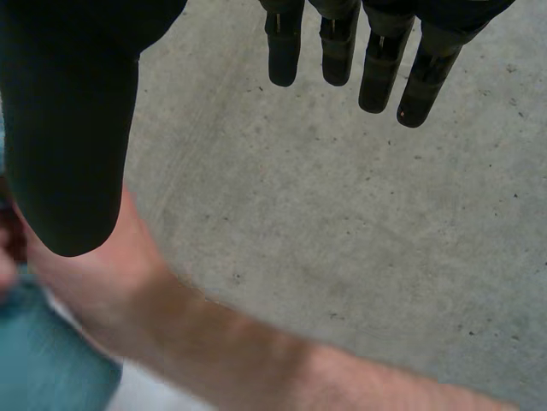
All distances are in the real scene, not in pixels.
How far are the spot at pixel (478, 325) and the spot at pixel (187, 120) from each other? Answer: 67.9 cm
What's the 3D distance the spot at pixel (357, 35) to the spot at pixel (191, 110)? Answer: 34.8 cm
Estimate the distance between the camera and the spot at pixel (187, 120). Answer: 67.9 cm
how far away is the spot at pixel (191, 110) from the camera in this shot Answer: 67.7 cm
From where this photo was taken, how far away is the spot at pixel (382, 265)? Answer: 63.6 cm
